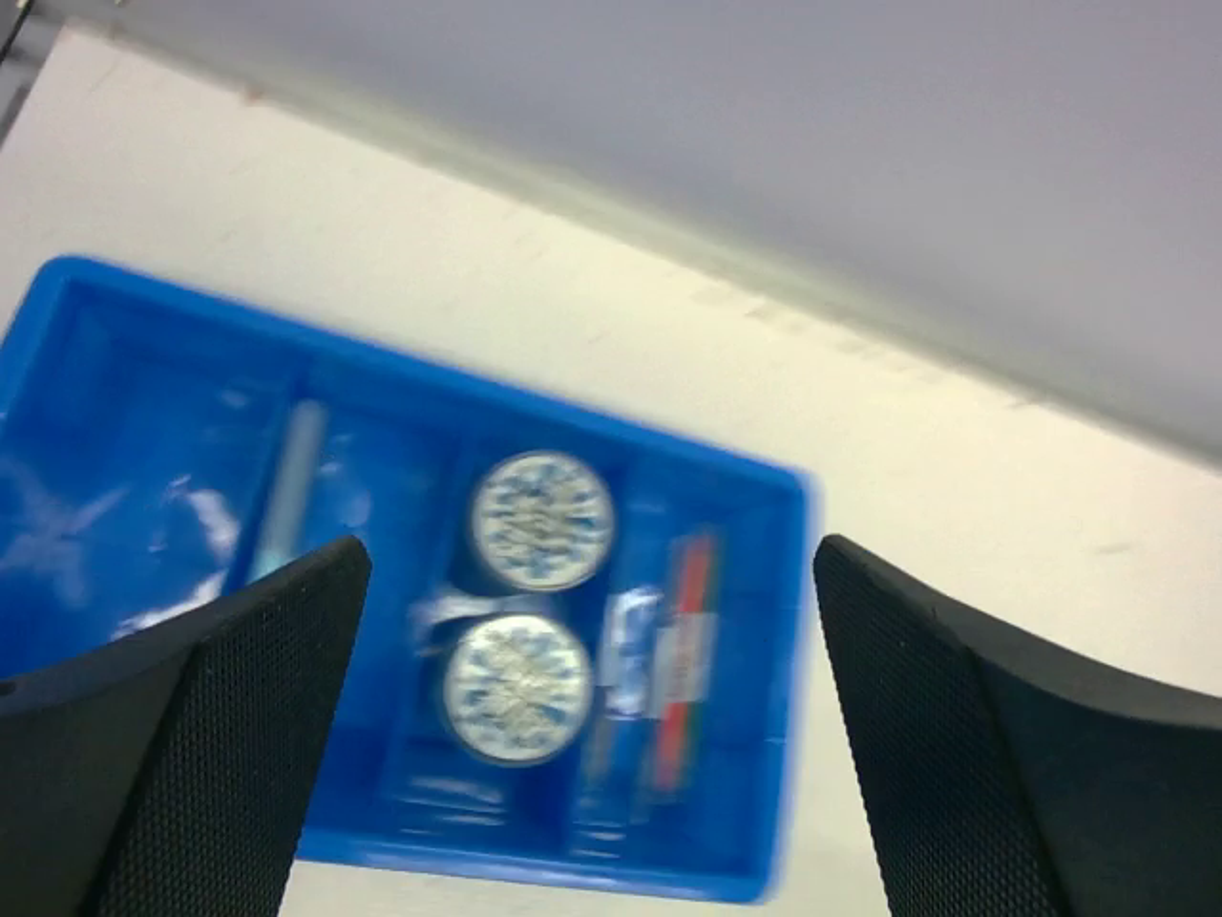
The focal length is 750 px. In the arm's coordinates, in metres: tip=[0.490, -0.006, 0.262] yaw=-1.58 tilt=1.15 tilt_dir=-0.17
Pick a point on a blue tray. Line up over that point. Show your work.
Blue tray: at (113, 459)
Where the gripper would land: (433, 638)
Gap right in the image ≈ -0.146 m
Gap up in the image ≈ 0.076 m
Image right, in the arm's axes = (cos(yaw), sin(yaw)) = (cos(-1.58), sin(-1.58)) = (-0.009, -1.000)
Image up, in the arm's axes = (-sin(yaw), cos(yaw)) = (1.000, -0.009)
Move = gap right * image right + gap up * image up = -0.146 * (-0.009, -1.000) + 0.076 * (1.000, -0.009) = (0.077, 0.145) m
New position = tip + move = (0.490, -0.006) + (0.077, 0.145) = (0.567, 0.139) m
Length of the move = sqrt(0.077^2 + 0.145^2) = 0.164 m
Lined up to begin with (within 0.02 m)? 0.164 >= 0.02, so no
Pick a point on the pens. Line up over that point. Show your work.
Pens: at (678, 640)
Where the gripper would land: (433, 638)
Gap right in the image ≈ 0.131 m
Gap up in the image ≈ 0.001 m
Image right, in the arm's axes = (cos(yaw), sin(yaw)) = (cos(-1.58), sin(-1.58)) = (-0.009, -1.000)
Image up, in the arm's axes = (-sin(yaw), cos(yaw)) = (1.000, -0.009)
Move = gap right * image right + gap up * image up = 0.131 * (-0.009, -1.000) + 0.001 * (1.000, -0.009) = (0.000, -0.131) m
New position = tip + move = (0.490, -0.006) + (0.000, -0.131) = (0.490, -0.137) m
Length of the move = sqrt(0.000^2 + (-0.131)^2) = 0.131 m
Lined up to begin with (within 0.02 m)? 0.131 >= 0.02, so no
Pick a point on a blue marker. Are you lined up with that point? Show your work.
Blue marker: at (291, 486)
Where the gripper would land: (433, 638)
Gap right in the image ≈ -0.070 m
Gap up in the image ≈ 0.066 m
Image right, in the arm's axes = (cos(yaw), sin(yaw)) = (cos(-1.58), sin(-1.58)) = (-0.009, -1.000)
Image up, in the arm's axes = (-sin(yaw), cos(yaw)) = (1.000, -0.009)
Move = gap right * image right + gap up * image up = -0.070 * (-0.009, -1.000) + 0.066 * (1.000, -0.009) = (0.067, 0.069) m
New position = tip + move = (0.490, -0.006) + (0.067, 0.069) = (0.557, 0.063) m
Length of the move = sqrt(0.067^2 + 0.069^2) = 0.096 m
Lined up (within 0.02 m)? 0.096 >= 0.02, so no
